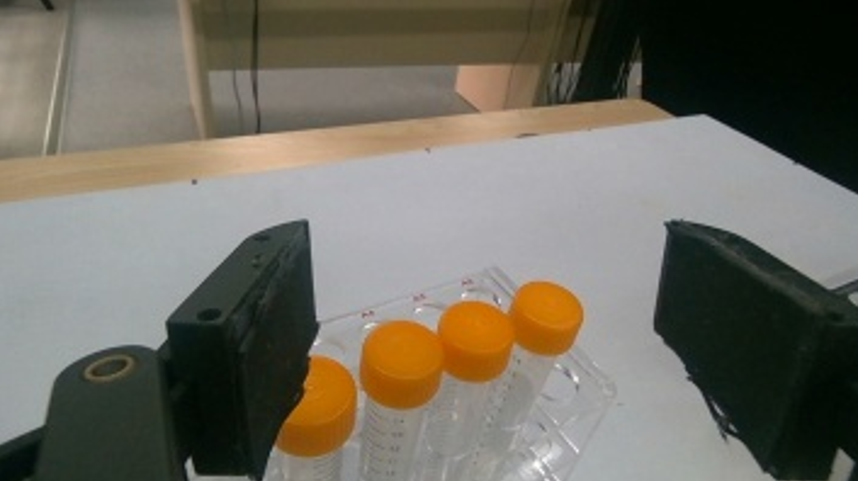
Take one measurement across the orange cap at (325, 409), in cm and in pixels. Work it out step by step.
Actual span ≈ 2.0 cm
Opposite edges: (305, 455), (343, 368)
Span in the image = √((343 - 305)² + (455 - 368)²) = 95 px
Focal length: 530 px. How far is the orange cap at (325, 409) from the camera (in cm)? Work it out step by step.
Distance = focal length · actual span / span in the image = 530 · 2.0 / 95 = 11.2 cm
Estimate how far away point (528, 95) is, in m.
1.906
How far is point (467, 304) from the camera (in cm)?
14.8
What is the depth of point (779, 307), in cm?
7.2
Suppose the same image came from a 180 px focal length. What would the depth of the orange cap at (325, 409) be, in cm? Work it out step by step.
Distance = focal length · actual span / span in the image = 180 · 2.0 / 95 = 3.8 cm
